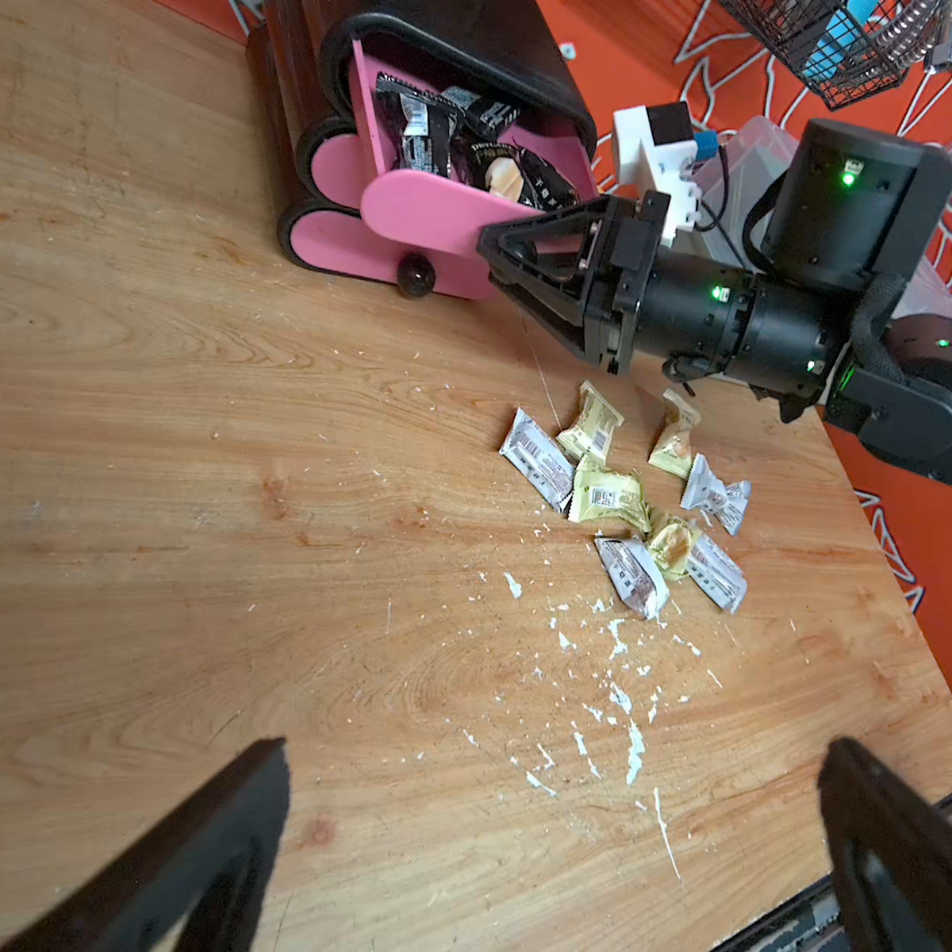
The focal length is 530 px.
Right now, the black packet at (415, 110) is 351 millimeters from the gripper tips.
The off-center distance of the white packet at (531, 451) from the gripper centerline is 13 millimeters left.
The approach-axis offset between the TCP and the white packet at (531, 451) is 321 millimeters.
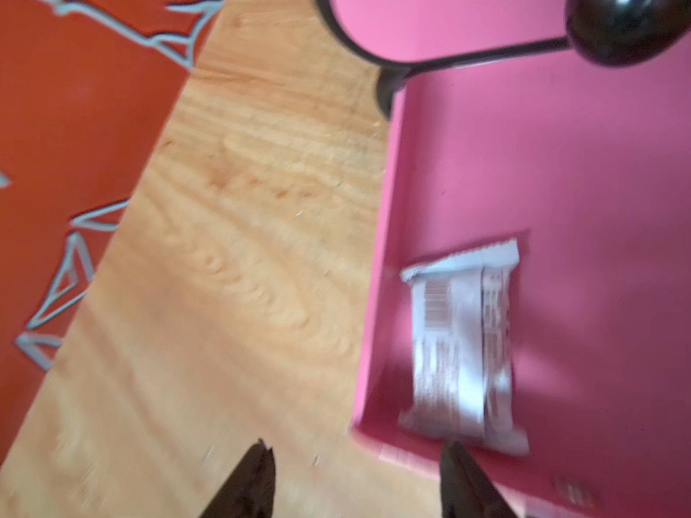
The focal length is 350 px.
Right now, the glossy round knob is 138 millimeters from the gripper tips.
The off-center distance of the white cookie packet from the gripper centerline is 44 millimeters right.
The approach-axis offset between the TCP and the white cookie packet is 45 millimeters.
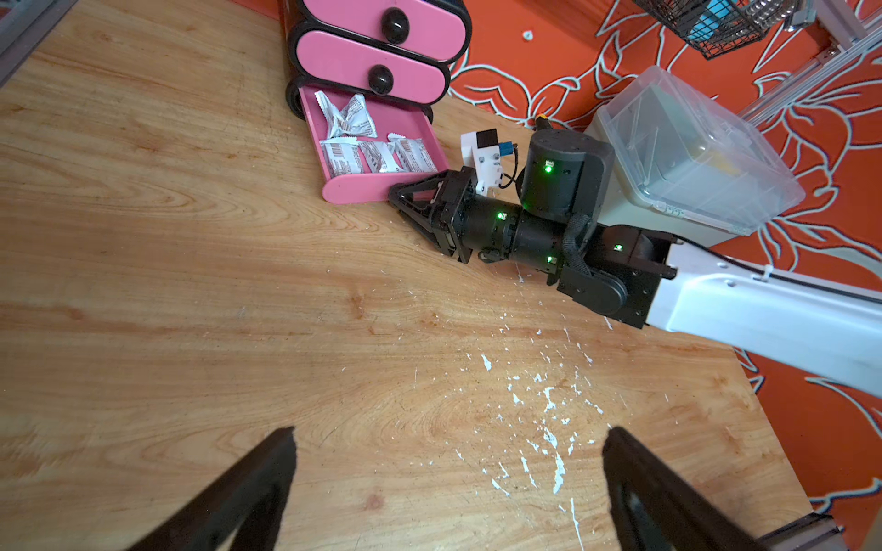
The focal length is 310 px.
Right now, the drawer at (332, 58) is 387 millimeters from the gripper tips.
The off-center distance of the white packet at (350, 121) from the gripper centerline is 122 millimeters left.
The approach-axis offset between the TCP and the white packet at (350, 121) is 374 millimeters.
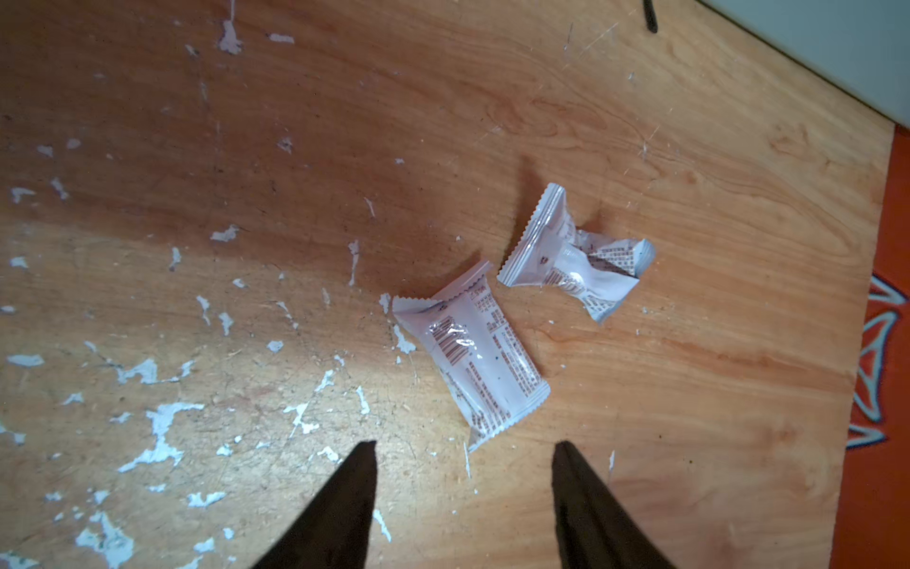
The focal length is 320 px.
Right now, the white packet at (497, 386) is 69 millimeters from the gripper tips.
